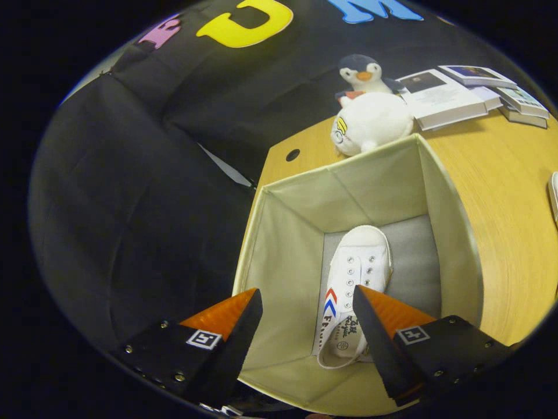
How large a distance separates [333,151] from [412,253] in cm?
36.7

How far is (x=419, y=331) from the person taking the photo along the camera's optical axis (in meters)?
0.052

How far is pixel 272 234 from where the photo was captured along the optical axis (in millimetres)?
231

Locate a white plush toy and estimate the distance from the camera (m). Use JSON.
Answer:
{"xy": [371, 122], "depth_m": 0.292}

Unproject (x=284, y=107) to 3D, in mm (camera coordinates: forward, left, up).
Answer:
(658, -7, 461)

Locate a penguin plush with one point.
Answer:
[363,73]

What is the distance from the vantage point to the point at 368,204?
0.224 meters

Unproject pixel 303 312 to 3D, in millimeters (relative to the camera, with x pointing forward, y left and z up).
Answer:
(233, -30, -167)

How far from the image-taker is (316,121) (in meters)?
0.688

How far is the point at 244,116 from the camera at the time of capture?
71.7 centimetres

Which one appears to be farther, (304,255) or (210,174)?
(210,174)

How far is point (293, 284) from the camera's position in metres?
0.237

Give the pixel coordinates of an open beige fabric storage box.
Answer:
[451, 233]

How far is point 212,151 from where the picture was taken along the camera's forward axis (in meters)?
0.916

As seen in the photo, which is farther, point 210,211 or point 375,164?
point 210,211

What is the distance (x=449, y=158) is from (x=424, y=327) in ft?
1.119

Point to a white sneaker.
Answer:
(356,273)

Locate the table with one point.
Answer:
(510,192)

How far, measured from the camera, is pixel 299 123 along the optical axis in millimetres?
713

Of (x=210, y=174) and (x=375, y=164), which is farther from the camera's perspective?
(x=210, y=174)

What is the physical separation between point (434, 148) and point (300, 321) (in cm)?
41.7

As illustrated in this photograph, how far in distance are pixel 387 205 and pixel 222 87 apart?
0.772 meters
